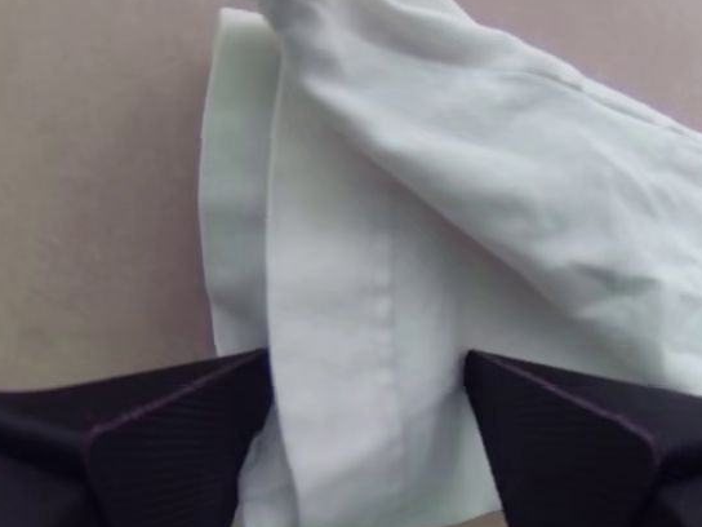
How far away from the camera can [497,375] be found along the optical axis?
0.083m

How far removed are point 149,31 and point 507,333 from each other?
12.7 centimetres

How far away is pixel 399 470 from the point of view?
0.324 ft

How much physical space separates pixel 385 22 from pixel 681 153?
99mm

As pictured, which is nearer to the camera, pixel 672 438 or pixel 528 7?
pixel 672 438

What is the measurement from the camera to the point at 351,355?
0.300 ft

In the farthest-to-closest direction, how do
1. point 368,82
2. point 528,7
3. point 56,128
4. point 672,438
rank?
point 528,7 > point 56,128 > point 368,82 > point 672,438

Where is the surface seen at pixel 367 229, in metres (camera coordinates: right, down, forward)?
(0.003, -0.007, 0.093)

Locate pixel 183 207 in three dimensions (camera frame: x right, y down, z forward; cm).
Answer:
(-4.3, -1.4, 10.9)

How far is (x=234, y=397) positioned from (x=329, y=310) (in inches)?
1.03

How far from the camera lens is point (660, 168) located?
98 mm

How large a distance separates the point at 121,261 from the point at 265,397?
0.052m

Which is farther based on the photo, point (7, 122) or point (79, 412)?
point (7, 122)

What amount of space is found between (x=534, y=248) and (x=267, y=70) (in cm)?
7.4

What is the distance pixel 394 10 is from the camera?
71 mm

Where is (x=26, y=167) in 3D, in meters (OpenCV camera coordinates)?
(-0.089, -0.025, 0.096)

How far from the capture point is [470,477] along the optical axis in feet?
0.396

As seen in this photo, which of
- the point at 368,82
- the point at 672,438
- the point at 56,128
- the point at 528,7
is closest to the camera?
the point at 672,438

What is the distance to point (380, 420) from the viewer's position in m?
0.095

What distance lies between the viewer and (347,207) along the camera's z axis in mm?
92

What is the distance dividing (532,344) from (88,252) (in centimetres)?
12.3

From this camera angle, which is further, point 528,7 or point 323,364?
point 528,7

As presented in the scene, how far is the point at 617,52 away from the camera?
138mm
